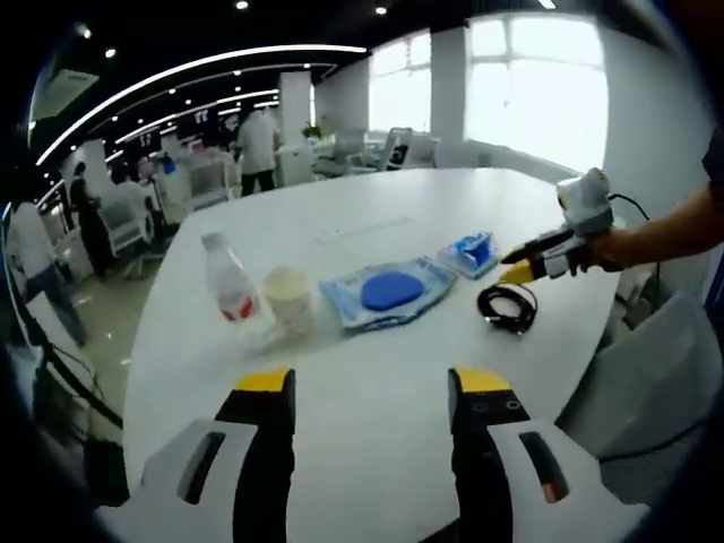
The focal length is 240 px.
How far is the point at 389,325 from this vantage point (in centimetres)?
33.9

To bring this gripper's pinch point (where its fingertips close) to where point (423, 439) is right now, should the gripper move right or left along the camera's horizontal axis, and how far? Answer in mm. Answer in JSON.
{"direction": "right", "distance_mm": 58}

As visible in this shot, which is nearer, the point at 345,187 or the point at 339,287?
the point at 339,287

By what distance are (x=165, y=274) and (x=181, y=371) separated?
1.147ft

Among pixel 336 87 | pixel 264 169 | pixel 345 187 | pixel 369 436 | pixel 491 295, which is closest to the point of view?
pixel 369 436

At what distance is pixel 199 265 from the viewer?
0.477m

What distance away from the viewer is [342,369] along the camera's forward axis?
0.278 meters

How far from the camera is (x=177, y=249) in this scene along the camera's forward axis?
552mm

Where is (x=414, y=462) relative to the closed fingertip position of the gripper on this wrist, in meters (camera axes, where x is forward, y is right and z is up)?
(0.055, 0.046, -0.139)

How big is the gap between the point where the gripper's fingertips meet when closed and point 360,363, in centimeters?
17.5

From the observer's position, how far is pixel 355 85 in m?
3.816

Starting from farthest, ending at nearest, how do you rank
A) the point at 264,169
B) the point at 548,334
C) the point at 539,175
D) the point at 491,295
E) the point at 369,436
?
the point at 264,169 > the point at 539,175 > the point at 491,295 > the point at 548,334 > the point at 369,436

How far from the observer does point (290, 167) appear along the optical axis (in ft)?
8.913

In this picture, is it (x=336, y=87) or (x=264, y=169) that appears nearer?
(x=264, y=169)

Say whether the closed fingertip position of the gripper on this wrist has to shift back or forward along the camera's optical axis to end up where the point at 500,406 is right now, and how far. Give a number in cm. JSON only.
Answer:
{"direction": "back", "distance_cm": 5.3}

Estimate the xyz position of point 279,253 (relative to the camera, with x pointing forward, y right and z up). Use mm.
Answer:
(511, -203, 39)

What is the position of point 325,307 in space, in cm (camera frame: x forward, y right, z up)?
(37.2, -7.2, -5.6)

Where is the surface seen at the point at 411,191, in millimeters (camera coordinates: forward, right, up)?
(897, 160, 313)

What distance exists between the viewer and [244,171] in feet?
7.291

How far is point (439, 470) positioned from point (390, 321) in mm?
214

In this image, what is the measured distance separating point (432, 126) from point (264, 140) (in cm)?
213.6

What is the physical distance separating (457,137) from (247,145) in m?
2.446

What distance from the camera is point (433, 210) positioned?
72.8 centimetres

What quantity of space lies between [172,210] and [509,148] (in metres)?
4.686

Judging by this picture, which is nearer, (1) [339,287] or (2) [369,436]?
(2) [369,436]

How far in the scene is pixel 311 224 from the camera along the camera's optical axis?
2.095ft

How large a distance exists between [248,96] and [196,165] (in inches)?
175.26
